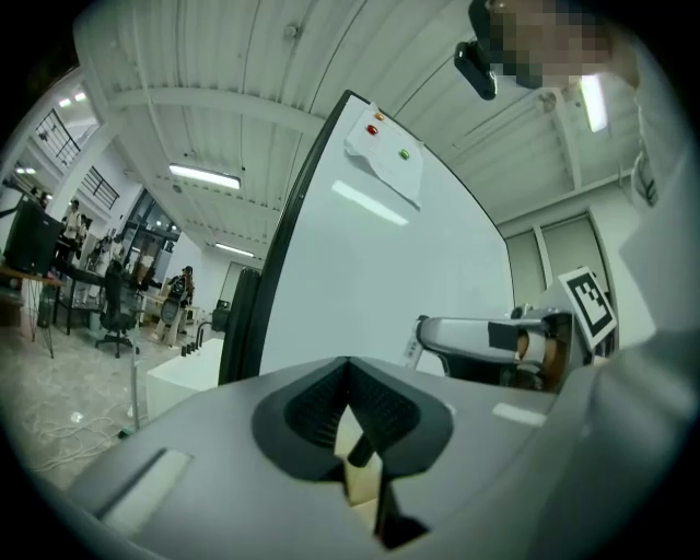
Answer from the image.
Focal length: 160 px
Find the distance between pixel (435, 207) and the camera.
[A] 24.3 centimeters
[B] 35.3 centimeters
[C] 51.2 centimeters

[B] 35.3 centimeters

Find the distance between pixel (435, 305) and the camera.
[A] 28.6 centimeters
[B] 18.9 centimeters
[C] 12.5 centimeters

[A] 28.6 centimeters

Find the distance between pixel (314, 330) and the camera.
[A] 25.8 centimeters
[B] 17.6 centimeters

[B] 17.6 centimeters

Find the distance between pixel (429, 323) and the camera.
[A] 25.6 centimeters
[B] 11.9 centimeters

[B] 11.9 centimeters

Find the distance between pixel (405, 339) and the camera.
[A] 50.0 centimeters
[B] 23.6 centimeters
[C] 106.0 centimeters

[B] 23.6 centimeters

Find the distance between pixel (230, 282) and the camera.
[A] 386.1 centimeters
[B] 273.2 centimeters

[A] 386.1 centimeters

